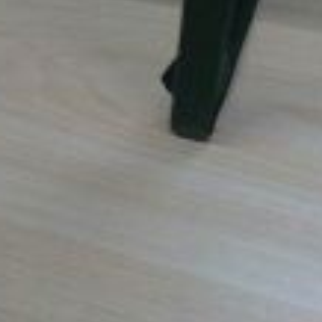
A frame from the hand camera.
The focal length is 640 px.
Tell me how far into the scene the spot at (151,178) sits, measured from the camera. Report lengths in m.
Roughly 0.196 m.
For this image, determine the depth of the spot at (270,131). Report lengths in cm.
Roughly 21.2 cm.
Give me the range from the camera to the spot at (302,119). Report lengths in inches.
Roughly 8.5 in.
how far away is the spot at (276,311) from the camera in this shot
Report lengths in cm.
Roughly 17.1 cm.
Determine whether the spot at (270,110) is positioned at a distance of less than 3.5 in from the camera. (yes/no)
No.
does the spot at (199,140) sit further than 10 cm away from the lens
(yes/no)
Yes.
